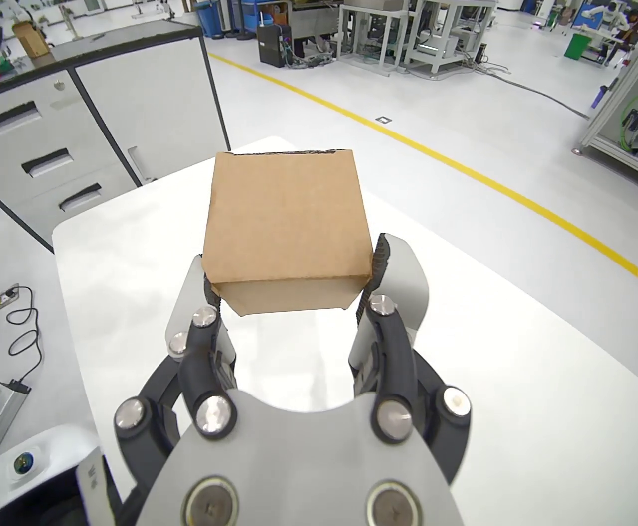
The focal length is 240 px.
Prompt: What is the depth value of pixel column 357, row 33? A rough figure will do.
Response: ~3.33 m

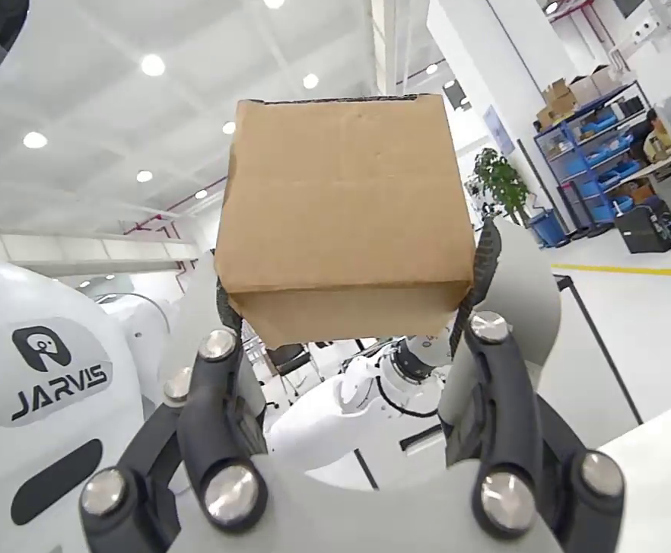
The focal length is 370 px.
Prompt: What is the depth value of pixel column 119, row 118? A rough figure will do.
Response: ~4.51 m

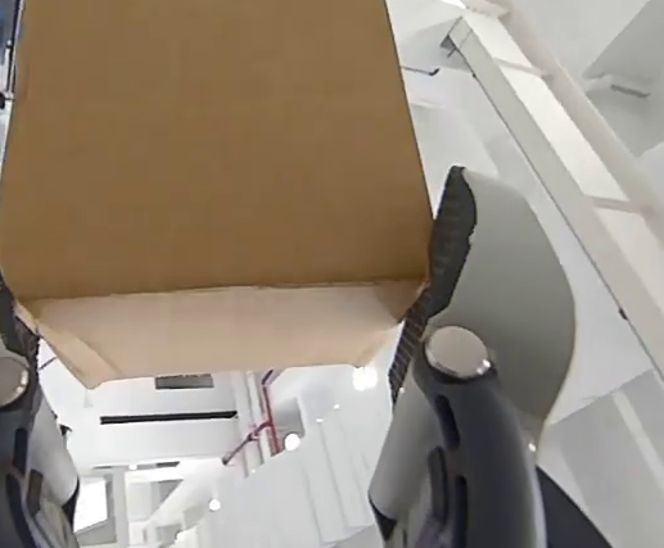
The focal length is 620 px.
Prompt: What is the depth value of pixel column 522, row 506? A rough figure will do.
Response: ~0.08 m

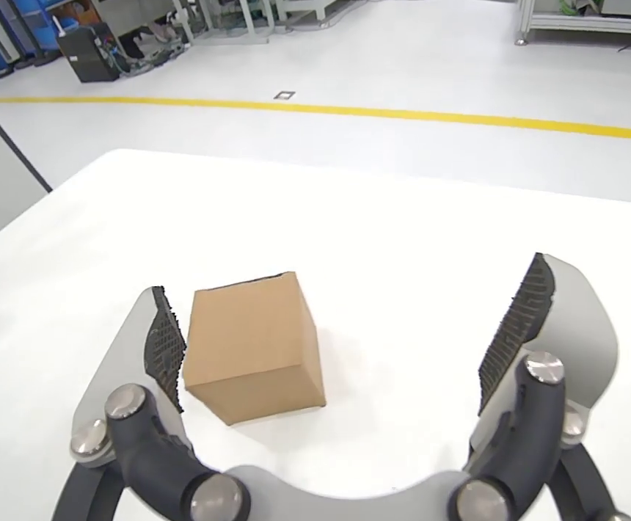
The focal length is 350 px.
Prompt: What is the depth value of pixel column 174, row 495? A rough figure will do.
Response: ~0.06 m

